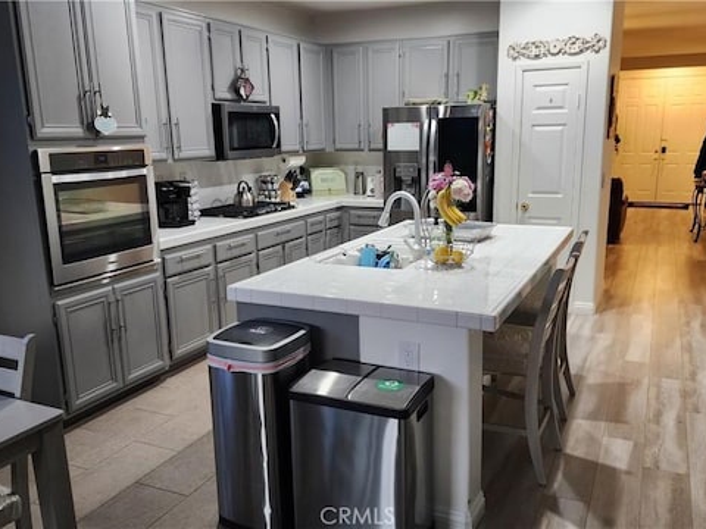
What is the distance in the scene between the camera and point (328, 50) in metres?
5.70

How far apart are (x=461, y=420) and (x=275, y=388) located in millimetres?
662

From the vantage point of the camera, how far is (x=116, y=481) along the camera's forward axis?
105 inches

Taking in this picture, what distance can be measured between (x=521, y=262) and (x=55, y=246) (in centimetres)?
216

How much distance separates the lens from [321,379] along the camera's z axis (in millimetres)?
2111

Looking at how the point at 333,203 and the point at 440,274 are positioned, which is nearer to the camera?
the point at 440,274

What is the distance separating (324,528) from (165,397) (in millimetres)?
1702

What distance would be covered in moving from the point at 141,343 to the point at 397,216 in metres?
2.46

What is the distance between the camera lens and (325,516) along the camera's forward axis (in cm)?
210

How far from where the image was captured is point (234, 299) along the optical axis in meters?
2.41

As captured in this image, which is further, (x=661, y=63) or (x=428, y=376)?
(x=661, y=63)

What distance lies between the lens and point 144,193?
11.0ft

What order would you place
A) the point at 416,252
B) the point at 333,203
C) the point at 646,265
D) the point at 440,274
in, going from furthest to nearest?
the point at 646,265 > the point at 333,203 > the point at 416,252 > the point at 440,274

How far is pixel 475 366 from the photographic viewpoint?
219 cm

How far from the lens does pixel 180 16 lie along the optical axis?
401 centimetres

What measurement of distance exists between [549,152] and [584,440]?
98.4 inches

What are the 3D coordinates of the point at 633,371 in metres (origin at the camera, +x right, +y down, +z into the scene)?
(1.73, 0.66, 3.72)

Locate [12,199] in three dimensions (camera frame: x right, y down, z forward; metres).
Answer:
(-1.58, -0.30, 2.88)

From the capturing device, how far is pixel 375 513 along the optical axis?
2007mm

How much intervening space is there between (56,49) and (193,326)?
1758 mm

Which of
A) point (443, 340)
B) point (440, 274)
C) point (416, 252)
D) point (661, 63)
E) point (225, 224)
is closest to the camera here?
point (443, 340)

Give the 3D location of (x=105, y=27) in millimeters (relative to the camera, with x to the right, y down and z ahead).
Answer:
(-1239, -1189, 3092)

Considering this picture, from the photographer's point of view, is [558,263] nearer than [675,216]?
Yes
